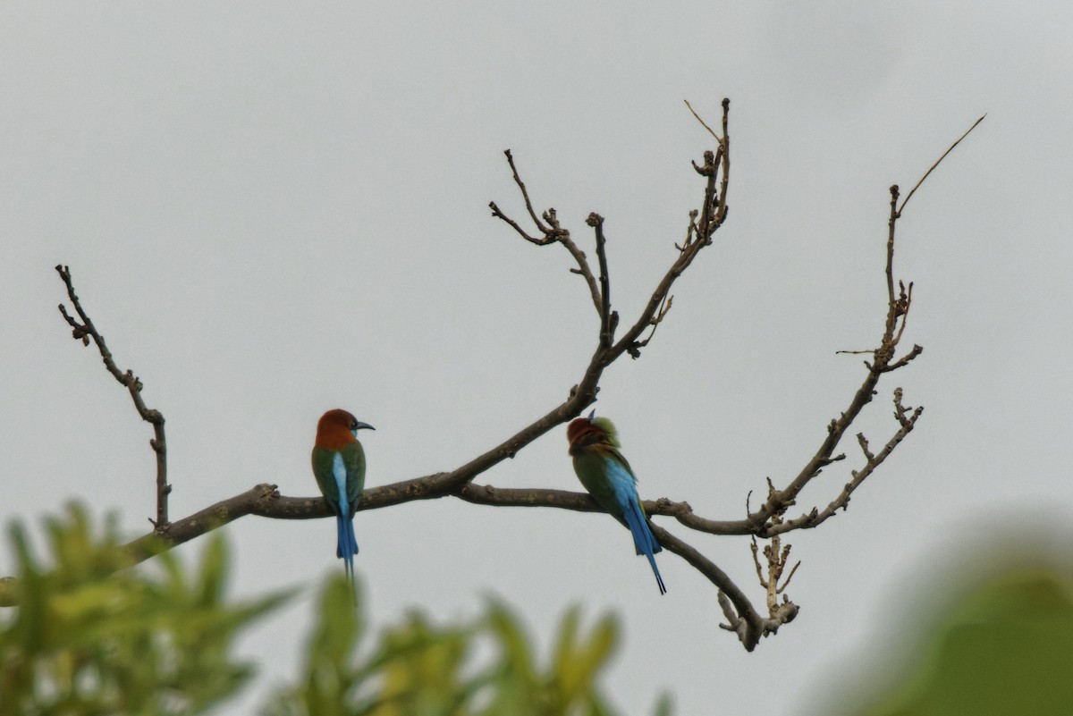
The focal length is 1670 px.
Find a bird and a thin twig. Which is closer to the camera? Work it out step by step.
Bird: at (612, 481), depth ~ 195.3 cm
Thin twig: at (130, 386), depth ~ 173.6 cm
Compare the depths: 173.6 < 195.3
Answer: thin twig
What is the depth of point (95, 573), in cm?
89.3
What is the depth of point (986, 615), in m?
0.77
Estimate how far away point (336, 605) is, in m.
0.88
